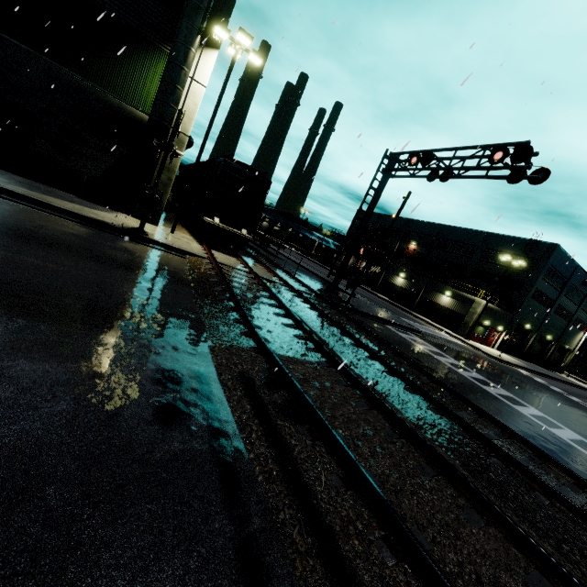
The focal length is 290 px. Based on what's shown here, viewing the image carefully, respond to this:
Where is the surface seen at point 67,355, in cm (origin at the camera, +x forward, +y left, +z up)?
(398, 307, -84)

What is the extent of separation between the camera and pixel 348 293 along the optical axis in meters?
26.7

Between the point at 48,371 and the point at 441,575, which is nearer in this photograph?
the point at 441,575

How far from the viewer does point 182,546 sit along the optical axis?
2432mm

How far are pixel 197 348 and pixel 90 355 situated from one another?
185 cm

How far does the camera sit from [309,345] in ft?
27.4

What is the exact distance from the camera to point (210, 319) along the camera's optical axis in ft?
23.9

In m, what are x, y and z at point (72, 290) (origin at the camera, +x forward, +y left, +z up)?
(5.77, 4.34, 0.06)

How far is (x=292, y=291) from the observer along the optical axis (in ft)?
48.2

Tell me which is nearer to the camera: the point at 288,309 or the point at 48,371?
the point at 48,371

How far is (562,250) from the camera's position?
3728 centimetres

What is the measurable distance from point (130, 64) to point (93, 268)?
38.9 feet

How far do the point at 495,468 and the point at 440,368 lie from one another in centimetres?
839

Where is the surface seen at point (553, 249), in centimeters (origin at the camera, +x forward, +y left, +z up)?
(3609, -3198, 536)

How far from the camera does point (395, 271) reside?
4547 centimetres

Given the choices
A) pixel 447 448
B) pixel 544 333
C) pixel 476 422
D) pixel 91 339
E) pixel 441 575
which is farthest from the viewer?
pixel 544 333

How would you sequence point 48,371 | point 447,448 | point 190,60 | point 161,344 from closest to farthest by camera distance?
point 48,371
point 161,344
point 447,448
point 190,60

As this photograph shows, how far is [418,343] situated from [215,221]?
13.9 metres

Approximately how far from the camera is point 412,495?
158 inches

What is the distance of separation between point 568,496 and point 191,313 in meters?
9.00

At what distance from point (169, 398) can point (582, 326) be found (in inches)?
2615

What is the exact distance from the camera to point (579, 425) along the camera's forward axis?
49.0ft

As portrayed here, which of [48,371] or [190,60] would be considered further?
[190,60]
